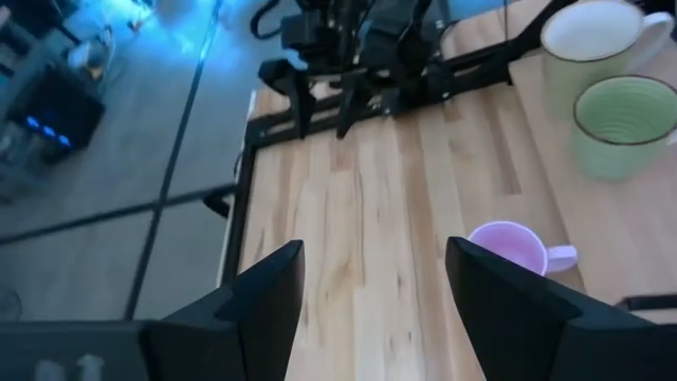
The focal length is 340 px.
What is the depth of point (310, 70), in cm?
44.5
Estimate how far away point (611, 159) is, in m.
0.359
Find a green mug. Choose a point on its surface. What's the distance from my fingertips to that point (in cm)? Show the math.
Where the fingertips would meet: at (373, 253), depth ≈ 11.0 cm
Green mug: at (626, 106), depth ≈ 36.4 cm
Ahead = object depth - fingertip depth = 36.4 - 11.0 = 25.4 cm
Right of the fingertips ≈ 29.6 cm
Down from the fingertips ≈ -11.3 cm
Total distance = sqrt(ahead^2 + right^2 + down^2) = sqrt(25.4^2 + 29.6^2 + (-11.3)^2) = 40.6 cm
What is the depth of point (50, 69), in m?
2.623
